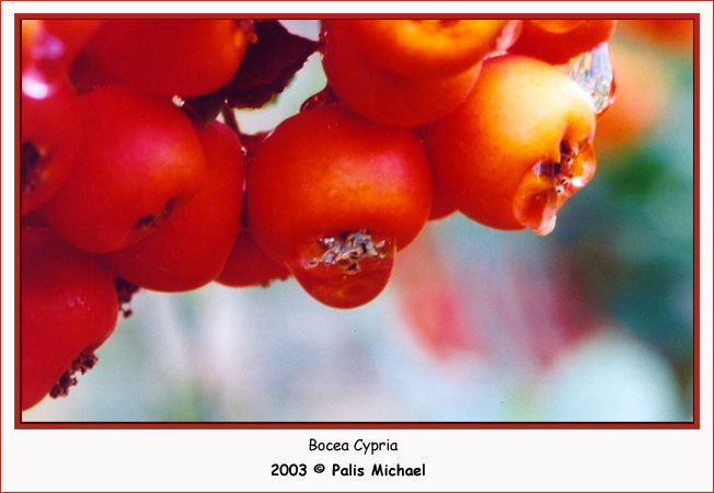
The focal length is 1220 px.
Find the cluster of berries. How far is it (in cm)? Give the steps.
Location: (292, 181)
Edge pixels: (25, 211), (608, 89)
Apparent size = √((608 - 25)² + (211 - 89)²) = 596 px
Physical size ≈ 2.8 cm
Distance from the camera = focal length × physical size / apparent size = 1220 × 2.8 / 596 = 5.7 cm
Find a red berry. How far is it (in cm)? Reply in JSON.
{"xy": [338, 202], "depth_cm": 5.7}
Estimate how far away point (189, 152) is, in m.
0.055
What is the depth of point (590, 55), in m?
0.063
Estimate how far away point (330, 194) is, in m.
0.057
